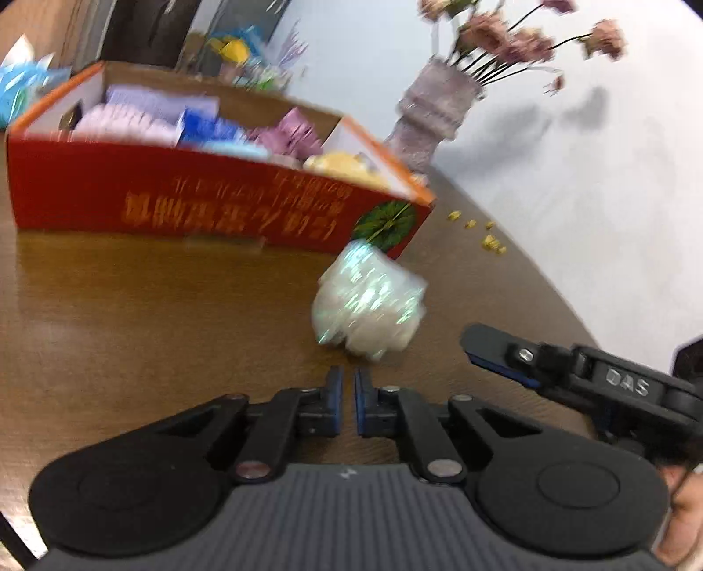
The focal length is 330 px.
Does the surface at column 268, row 181 fall at a range of less than 9.3 centimeters from the camera?
[A] No
[B] Yes
-> [A] No
What's the depth to the surface at column 113, row 225?
[A] 16 centimeters
[B] 4 centimeters
[C] 9 centimeters
-> [A] 16 centimeters
How far is the surface at column 514, row 114 away from the surface at column 318, row 18?
[A] 161 centimeters
[B] 97 centimeters
-> [A] 161 centimeters
